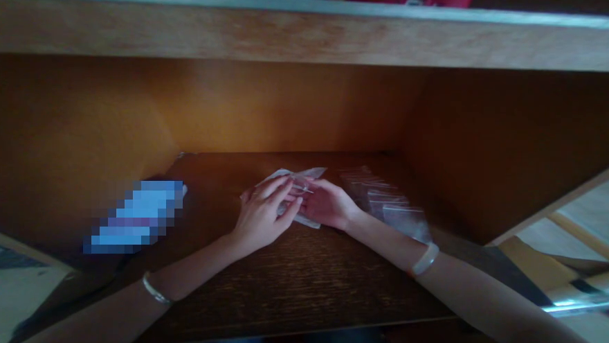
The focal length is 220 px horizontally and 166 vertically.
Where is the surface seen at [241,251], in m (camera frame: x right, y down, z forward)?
(-0.080, 0.136, 0.288)

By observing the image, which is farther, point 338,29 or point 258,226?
point 258,226

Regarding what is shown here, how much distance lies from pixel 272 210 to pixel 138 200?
0.225 metres

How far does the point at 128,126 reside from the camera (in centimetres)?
36.9

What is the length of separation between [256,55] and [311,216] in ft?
1.046

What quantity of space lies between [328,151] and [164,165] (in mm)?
391

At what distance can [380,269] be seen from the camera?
0.303 m

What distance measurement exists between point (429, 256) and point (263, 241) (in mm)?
210

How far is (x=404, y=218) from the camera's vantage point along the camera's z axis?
368 mm

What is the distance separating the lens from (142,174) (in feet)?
1.359

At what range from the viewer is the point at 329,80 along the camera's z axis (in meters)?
0.478

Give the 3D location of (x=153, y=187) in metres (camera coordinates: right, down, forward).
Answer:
(-0.257, 0.037, 0.383)

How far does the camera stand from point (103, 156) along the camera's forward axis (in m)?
0.318

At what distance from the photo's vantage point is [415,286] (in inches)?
11.18

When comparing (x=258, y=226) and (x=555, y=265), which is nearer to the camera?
(x=258, y=226)

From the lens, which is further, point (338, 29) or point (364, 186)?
point (364, 186)

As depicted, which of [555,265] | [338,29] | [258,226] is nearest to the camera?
[338,29]

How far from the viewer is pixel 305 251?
0.329m

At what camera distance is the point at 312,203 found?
0.381 meters

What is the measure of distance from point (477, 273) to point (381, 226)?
0.392ft

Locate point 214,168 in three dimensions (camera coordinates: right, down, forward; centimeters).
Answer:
(-20.8, -0.8, 51.8)

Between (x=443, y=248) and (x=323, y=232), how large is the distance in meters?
0.189

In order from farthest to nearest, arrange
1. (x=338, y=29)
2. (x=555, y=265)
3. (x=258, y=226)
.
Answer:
(x=555, y=265) > (x=258, y=226) > (x=338, y=29)
